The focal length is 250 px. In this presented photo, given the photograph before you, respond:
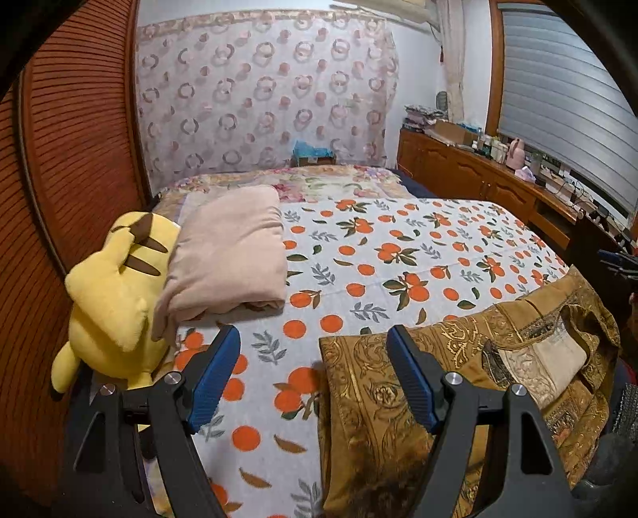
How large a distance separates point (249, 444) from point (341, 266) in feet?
0.697

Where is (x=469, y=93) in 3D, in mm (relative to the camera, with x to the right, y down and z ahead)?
(1381, -1540, 1414)

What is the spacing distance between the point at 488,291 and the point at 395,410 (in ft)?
0.736

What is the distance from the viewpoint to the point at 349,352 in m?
0.171

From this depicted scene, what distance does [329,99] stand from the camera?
1.721 m

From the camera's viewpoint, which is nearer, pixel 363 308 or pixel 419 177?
pixel 363 308

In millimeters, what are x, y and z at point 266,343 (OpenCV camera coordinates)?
(-40, 66, 206)

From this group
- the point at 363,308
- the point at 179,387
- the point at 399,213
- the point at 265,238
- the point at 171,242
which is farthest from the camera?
the point at 171,242

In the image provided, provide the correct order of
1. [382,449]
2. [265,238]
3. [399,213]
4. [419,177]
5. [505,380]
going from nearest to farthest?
[382,449] → [505,380] → [265,238] → [399,213] → [419,177]

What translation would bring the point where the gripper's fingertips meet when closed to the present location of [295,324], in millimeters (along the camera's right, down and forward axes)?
(-15, 17, 93)

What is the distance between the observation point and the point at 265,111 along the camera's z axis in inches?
66.16

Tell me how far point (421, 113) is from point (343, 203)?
78.57 inches

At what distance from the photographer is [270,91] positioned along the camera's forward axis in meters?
1.583

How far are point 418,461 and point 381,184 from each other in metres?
1.317

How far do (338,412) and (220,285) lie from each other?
0.147 metres

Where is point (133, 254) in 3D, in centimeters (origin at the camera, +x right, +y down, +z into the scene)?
(-36.0, -2.7, 40.2)

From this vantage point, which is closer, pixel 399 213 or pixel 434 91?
pixel 399 213

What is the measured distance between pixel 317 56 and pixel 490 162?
155.8 centimetres

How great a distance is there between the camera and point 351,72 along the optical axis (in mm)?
1578

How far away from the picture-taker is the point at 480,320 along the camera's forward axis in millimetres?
202

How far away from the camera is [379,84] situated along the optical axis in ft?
5.485

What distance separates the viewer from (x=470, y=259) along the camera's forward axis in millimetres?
307

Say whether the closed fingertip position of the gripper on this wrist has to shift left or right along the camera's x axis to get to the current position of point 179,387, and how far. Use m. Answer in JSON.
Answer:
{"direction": "left", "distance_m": 0.044}

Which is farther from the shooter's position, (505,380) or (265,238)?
(265,238)

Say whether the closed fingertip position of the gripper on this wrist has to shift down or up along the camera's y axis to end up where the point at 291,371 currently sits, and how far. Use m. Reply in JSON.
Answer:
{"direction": "down", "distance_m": 0.048}

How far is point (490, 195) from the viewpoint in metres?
1.222

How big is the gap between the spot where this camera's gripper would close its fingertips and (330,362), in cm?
4.8
